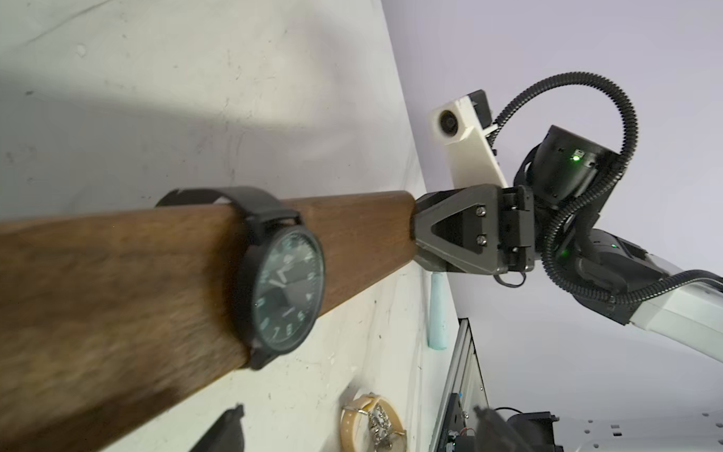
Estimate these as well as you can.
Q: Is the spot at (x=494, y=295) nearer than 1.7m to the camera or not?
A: yes
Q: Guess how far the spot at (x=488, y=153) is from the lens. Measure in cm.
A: In camera coordinates, the spot at (x=488, y=153) has a depth of 27cm.
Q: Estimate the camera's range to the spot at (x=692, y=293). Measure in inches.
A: Measured from the camera, the spot at (x=692, y=293) is 12in away.
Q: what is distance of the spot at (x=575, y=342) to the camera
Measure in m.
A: The range from the camera to the spot at (x=575, y=342) is 0.71m.
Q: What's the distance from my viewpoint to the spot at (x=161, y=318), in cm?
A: In this image, the depth of the spot at (x=161, y=318) is roughly 8cm.
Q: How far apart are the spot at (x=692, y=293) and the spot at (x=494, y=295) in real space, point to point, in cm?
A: The direct distance between the spot at (x=692, y=293) and the spot at (x=494, y=295) works out to 44cm.
